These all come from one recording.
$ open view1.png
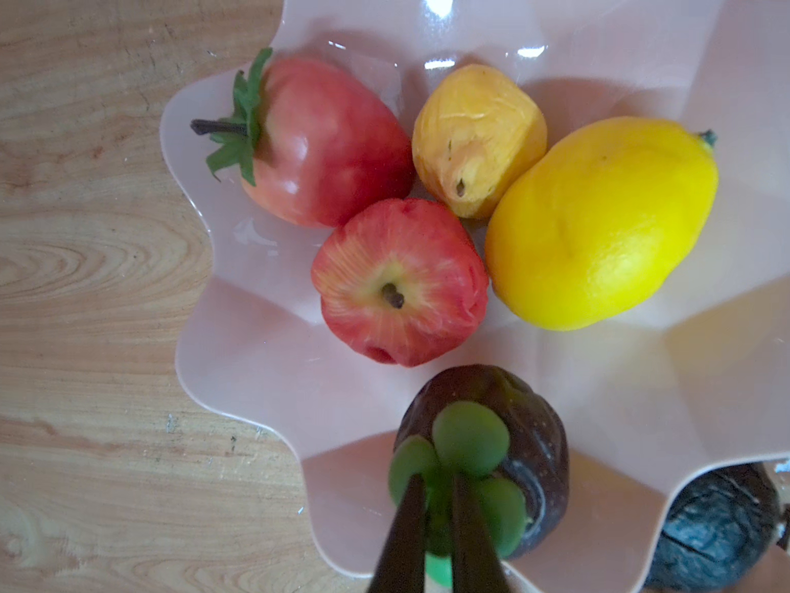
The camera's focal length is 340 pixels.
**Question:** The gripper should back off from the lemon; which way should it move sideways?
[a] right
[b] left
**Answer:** [b]

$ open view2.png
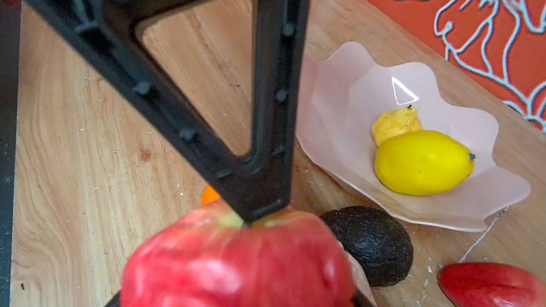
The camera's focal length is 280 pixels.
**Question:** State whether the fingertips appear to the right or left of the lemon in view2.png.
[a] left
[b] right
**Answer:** [a]

